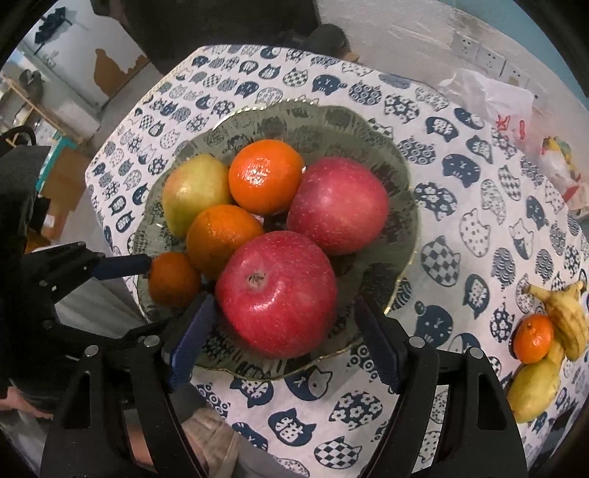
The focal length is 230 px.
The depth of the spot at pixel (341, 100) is 23.2 centimeters.
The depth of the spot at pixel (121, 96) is 142.7 centimeters.
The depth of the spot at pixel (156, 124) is 32.4 centimeters.
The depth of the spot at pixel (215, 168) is 18.8 centimeters.
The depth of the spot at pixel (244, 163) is 17.4 centimeters.
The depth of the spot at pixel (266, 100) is 27.4 centimeters.
